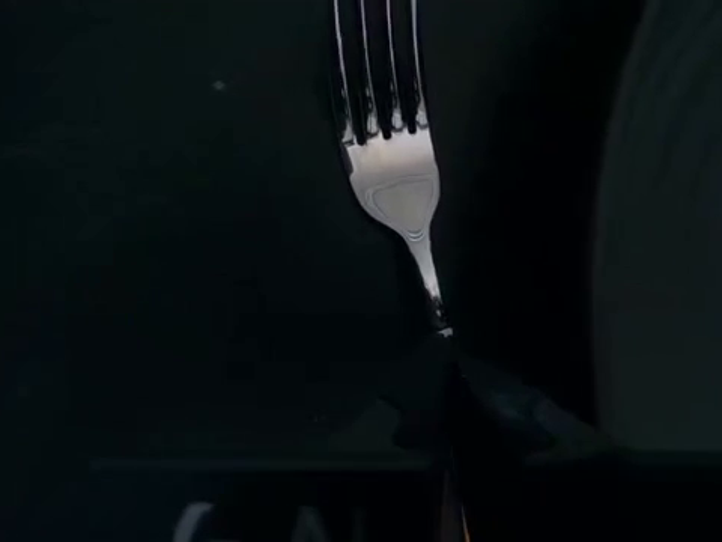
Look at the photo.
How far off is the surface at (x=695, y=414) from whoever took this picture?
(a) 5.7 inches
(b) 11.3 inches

(a)

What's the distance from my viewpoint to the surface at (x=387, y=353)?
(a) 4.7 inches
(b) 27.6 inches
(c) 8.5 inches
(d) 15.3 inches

(a)

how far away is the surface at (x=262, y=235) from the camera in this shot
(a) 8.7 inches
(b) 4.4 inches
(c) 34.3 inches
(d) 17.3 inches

(b)

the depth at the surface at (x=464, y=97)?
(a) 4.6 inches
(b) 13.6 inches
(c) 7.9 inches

(a)

